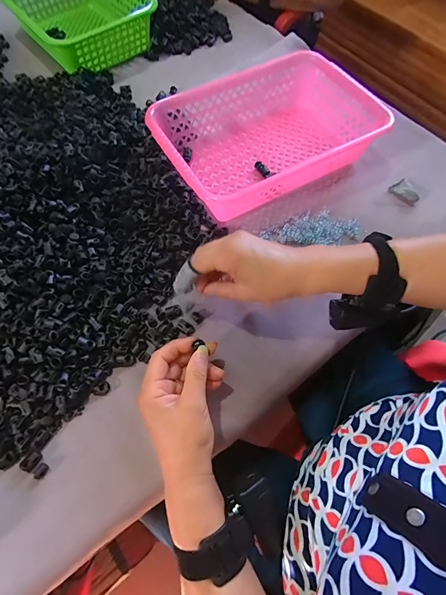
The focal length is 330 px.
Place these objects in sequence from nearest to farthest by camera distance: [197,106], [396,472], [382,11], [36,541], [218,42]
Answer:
[396,472] → [36,541] → [197,106] → [218,42] → [382,11]

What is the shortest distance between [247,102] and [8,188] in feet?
1.282

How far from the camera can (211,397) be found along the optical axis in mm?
367

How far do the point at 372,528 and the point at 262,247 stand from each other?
243 mm

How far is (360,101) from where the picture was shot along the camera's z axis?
0.516m

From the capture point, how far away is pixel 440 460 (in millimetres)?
221

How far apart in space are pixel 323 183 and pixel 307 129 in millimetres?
120

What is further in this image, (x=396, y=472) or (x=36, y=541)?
(x=36, y=541)

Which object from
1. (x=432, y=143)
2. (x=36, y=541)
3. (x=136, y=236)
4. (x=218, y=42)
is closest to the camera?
(x=36, y=541)

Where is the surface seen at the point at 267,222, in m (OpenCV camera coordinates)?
(0.064, -0.108, 0.487)

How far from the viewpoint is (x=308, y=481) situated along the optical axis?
34.6 centimetres

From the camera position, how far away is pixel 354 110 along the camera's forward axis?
0.528m

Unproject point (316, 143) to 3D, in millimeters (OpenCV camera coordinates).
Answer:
(156, -255, 561)

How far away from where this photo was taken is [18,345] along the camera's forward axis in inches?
14.38

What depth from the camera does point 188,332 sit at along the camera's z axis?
0.403 meters

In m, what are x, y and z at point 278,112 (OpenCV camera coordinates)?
(0.096, -0.324, 0.592)

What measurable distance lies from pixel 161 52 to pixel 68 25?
25.5cm

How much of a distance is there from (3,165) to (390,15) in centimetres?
144.3

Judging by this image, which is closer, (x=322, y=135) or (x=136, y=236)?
(x=136, y=236)

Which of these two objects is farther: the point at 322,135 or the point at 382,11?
the point at 382,11

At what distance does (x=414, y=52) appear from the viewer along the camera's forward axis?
1146 mm

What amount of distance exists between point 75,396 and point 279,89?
572 mm

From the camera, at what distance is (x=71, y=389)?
1.154 ft
